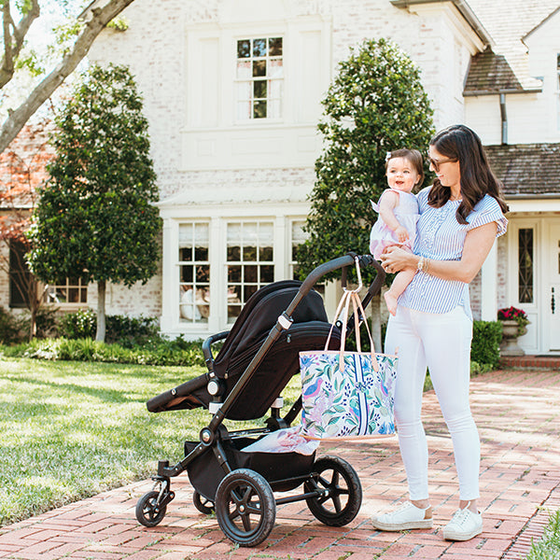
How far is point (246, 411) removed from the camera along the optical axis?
4.43 meters

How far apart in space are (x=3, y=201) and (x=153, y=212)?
3.88 m

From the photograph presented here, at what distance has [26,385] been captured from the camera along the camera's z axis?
33.8 feet

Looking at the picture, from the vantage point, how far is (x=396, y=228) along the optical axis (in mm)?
4098

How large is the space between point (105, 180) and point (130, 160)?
2.34ft

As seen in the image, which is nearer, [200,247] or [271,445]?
[271,445]

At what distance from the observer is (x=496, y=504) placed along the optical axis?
4.82 metres

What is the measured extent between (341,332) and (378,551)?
1111 mm

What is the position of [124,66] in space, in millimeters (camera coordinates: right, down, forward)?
(-2886, -3961, 14703)

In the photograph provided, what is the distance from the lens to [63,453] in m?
6.18

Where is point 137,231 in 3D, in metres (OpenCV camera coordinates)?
(-2.54, -0.86, 14.12)

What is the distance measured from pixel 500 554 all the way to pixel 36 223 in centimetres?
1187

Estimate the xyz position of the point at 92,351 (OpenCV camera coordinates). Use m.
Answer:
(-3.23, 1.23, 13.68)

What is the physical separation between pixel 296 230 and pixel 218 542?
412 inches

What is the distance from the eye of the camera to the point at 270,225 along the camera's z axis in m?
14.4

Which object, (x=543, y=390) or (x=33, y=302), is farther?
(x=33, y=302)

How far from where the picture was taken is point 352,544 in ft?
13.1

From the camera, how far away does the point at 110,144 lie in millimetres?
14164

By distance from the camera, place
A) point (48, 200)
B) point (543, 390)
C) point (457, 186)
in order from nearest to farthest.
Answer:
point (457, 186), point (543, 390), point (48, 200)

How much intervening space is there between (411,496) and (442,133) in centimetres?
190

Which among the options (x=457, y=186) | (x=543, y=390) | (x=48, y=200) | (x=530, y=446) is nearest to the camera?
(x=457, y=186)

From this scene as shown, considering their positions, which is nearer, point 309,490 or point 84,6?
point 309,490

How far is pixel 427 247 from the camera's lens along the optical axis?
4.17 metres
